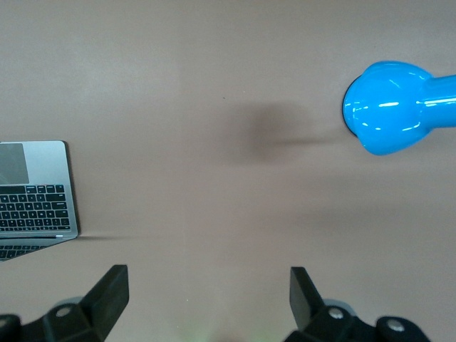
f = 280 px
Input: From the fingertips, how far forward (along the gripper axis) is the blue desk lamp?
Output: 14.7 centimetres ahead.
Input: What lateral offset do the fingertips have to make up to be aligned with the blue desk lamp?
Output: Probably 19.2 centimetres to the right.
Input: For the blue desk lamp, give the up-or-down offset from the gripper's boresight in the wrist image.
Output: 11.8 centimetres up in the wrist view.
